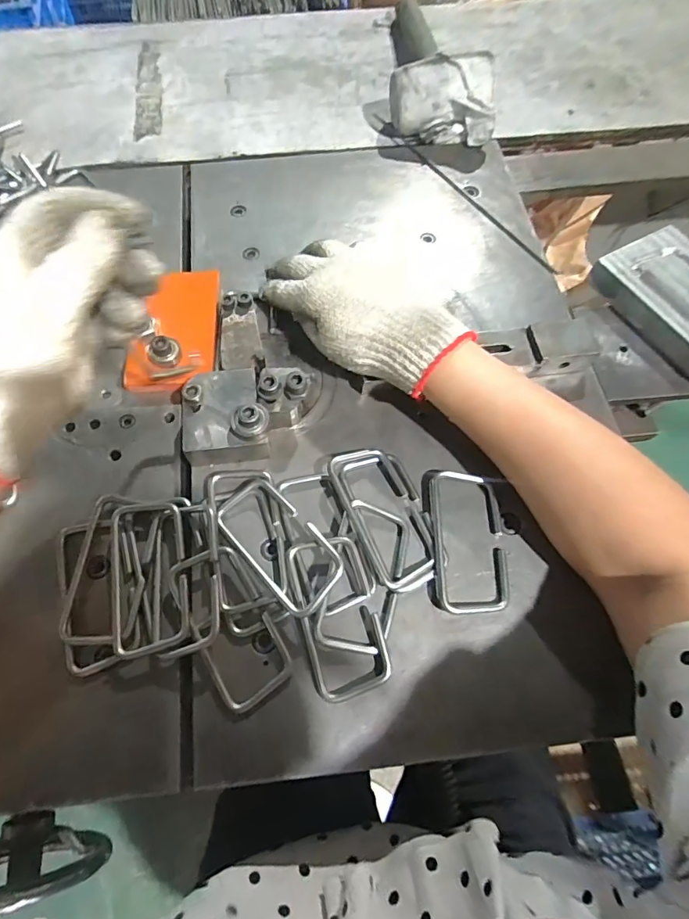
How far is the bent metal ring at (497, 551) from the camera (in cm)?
34.3
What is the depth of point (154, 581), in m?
0.323
